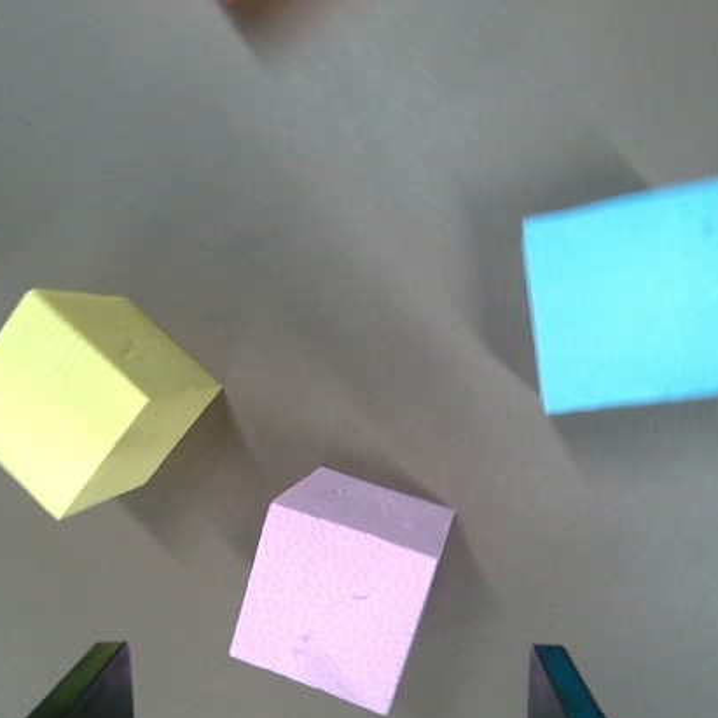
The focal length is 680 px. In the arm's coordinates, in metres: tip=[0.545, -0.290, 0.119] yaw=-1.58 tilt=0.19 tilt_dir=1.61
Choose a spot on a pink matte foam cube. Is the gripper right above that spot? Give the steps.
Pink matte foam cube: at (350, 549)
Going straight down, the gripper lands at: (379, 591)
Gap right in the picture ≈ -0.009 m
Gap up in the picture ≈ 0.015 m
Picture right, in the arm's axes = (cos(yaw), sin(yaw)) = (cos(-1.58), sin(-1.58)) = (-0.009, -1.000)
Picture up, in the arm's axes = (-sin(yaw), cos(yaw)) = (1.000, -0.009)
Move = gap right × picture right + gap up × picture up = -0.009 × (-0.009, -1.000) + 0.015 × (1.000, -0.009) = (0.015, 0.009) m
Goal = tip + move = (0.545, -0.290) + (0.015, 0.009) = (0.560, -0.281) m
Length of the move = √(0.015² + 0.009²) = 0.017 m
Lined up (within 0.02 m)? 0.017 < 0.02, so yes
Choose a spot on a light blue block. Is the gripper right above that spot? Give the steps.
Light blue block: at (633, 275)
Going straight down, the gripper lands at: (379, 591)
Gap right in the picture ≈ 0.080 m
Gap up in the picture ≈ 0.102 m
Picture right, in the arm's axes = (cos(yaw), sin(yaw)) = (cos(-1.58), sin(-1.58)) = (-0.009, -1.000)
Picture up, in the arm's axes = (-sin(yaw), cos(yaw)) = (1.000, -0.009)
Move = gap right × picture right + gap up × picture up = 0.080 × (-0.009, -1.000) + 0.102 × (1.000, -0.009) = (0.101, -0.081) m
Goal = tip + move = (0.545, -0.290) + (0.101, -0.081) = (0.646, -0.371) m
Length of the move = √(0.101² + (-0.081)²) = 0.129 m
Lined up (within 0.02 m)? 0.129 ≥ 0.02, so no
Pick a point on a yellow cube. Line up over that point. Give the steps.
Yellow cube: at (81, 397)
Going straight down, the gripper lands at: (379, 591)
Gap right in the picture ≈ -0.106 m
Gap up in the picture ≈ 0.067 m
Picture right, in the arm's axes = (cos(yaw), sin(yaw)) = (cos(-1.58), sin(-1.58)) = (-0.009, -1.000)
Picture up, in the arm's axes = (-sin(yaw), cos(yaw)) = (1.000, -0.009)
Move = gap right × picture right + gap up × picture up = -0.106 × (-0.009, -1.000) + 0.067 × (1.000, -0.009) = (0.068, 0.105) m
Goal = tip + move = (0.545, -0.290) + (0.068, 0.105) = (0.613, -0.185) m
Length of the move = √(0.068² + 0.105²) = 0.125 m
Lined up before the move (within 0.02 m)? 0.125 ≥ 0.02, so no
